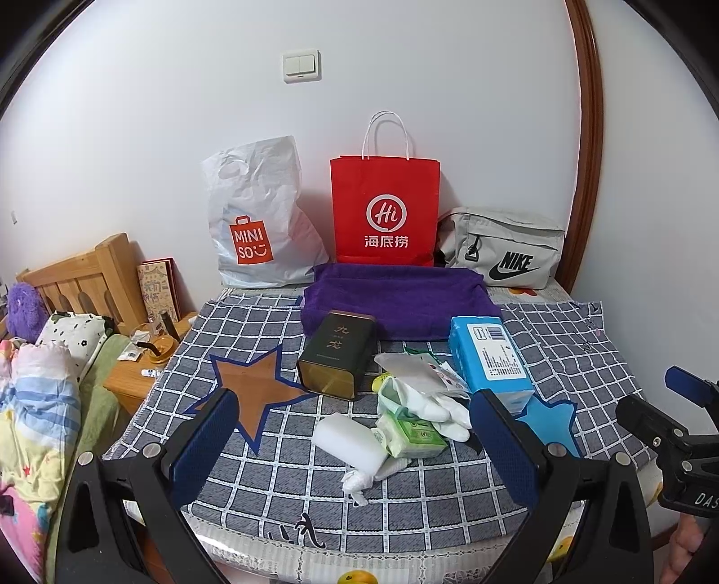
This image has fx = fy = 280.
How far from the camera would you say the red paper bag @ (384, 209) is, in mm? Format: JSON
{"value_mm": 552}
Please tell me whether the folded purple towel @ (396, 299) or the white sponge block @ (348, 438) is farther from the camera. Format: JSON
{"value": "folded purple towel"}
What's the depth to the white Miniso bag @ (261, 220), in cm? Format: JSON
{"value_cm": 48.4}
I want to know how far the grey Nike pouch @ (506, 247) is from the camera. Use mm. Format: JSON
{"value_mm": 562}
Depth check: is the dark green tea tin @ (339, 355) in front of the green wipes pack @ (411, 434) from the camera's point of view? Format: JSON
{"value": false}
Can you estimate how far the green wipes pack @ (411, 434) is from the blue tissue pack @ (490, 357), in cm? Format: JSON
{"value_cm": 16.5}
